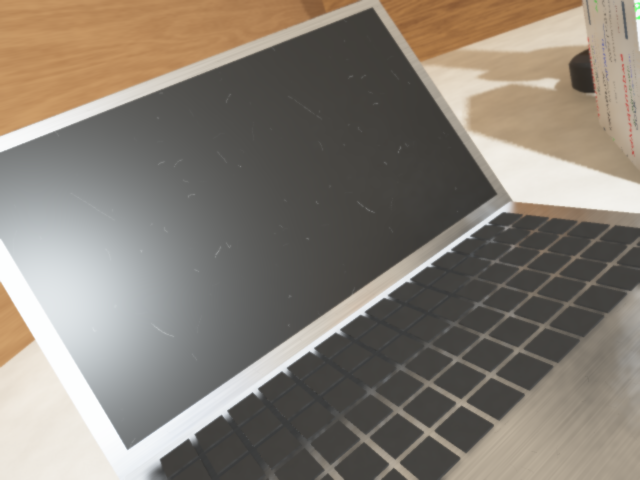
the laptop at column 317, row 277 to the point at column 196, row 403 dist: 9.7 cm
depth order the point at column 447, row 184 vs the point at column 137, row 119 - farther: the point at column 447, row 184
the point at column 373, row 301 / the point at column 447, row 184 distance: 10.4 cm
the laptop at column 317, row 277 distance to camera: 28.5 cm
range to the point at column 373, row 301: 29.0 cm
